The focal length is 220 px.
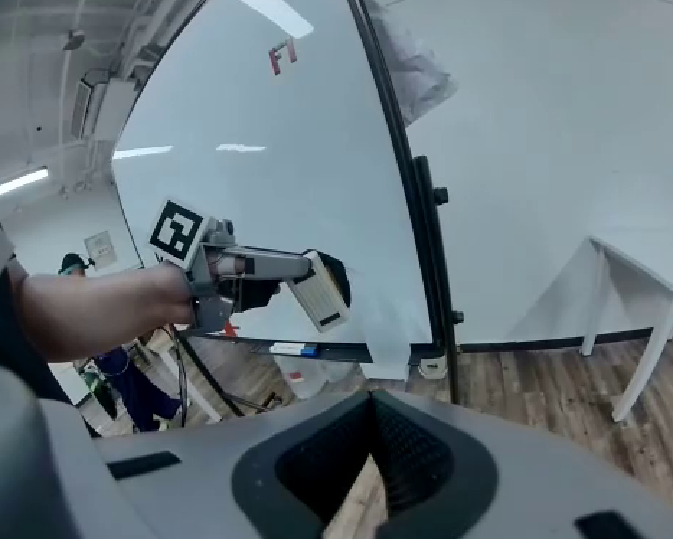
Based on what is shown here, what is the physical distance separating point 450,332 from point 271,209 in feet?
1.315

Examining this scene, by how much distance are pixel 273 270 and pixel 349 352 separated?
0.911ft

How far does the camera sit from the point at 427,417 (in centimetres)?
6.6

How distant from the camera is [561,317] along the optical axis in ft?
2.941

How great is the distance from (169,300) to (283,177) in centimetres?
26.7

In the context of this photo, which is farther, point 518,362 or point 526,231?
point 518,362

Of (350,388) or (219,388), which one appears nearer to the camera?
(219,388)

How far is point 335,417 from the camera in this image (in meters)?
0.072

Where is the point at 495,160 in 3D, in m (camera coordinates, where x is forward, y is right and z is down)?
(0.848, 0.754, -0.557)

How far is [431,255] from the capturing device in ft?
1.019

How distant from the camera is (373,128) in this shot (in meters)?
0.284

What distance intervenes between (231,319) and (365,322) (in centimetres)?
45.7

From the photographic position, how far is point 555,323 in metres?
0.926

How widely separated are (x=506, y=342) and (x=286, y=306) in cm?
143.5

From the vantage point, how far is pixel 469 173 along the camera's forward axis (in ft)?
3.054

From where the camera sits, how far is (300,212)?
0.391 meters

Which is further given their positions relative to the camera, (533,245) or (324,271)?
(533,245)

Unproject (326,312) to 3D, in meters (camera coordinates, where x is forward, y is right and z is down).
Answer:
(0.303, -0.015, 0.060)

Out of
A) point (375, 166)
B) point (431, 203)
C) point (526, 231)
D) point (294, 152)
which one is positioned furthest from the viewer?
point (526, 231)

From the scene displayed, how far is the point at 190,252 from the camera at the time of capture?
217 mm

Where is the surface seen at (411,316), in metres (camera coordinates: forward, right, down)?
(0.369, 0.134, 0.084)

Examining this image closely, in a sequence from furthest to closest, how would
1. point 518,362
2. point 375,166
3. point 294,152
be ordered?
point 518,362 → point 294,152 → point 375,166

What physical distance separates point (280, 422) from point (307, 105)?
401 mm
